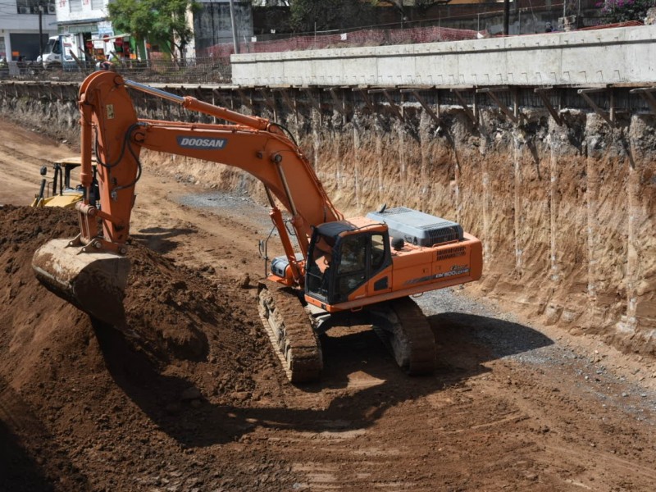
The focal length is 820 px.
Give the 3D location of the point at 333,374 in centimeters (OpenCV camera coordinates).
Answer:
(9, 219, 1393)

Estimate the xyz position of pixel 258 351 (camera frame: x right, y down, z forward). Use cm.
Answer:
(-123, 187, 1447)

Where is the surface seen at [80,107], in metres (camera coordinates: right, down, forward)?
(-3.52, -1.98, 11.63)

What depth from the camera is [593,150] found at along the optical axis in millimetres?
15281

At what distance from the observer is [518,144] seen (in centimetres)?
1736

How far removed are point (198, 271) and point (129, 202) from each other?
7406mm

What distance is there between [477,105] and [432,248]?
213 inches

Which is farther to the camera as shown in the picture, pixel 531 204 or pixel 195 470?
pixel 531 204

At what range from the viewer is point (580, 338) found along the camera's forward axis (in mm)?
15344

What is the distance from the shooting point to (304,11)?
142ft

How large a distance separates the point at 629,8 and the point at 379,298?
1966cm

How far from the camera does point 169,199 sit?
29.0 m

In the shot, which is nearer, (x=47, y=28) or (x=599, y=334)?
(x=599, y=334)

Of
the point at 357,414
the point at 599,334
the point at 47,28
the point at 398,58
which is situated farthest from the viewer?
the point at 47,28

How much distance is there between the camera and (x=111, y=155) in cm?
1190

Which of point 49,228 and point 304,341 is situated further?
point 49,228

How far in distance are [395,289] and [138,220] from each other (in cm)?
1399

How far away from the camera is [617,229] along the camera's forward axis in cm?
1484

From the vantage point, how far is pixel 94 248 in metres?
11.5

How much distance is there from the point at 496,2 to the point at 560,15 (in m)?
9.62

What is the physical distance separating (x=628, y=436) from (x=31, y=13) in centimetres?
6927

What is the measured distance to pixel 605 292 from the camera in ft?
49.8

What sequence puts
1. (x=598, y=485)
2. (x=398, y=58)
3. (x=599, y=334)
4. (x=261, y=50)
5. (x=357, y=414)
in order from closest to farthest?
(x=598, y=485)
(x=357, y=414)
(x=599, y=334)
(x=398, y=58)
(x=261, y=50)
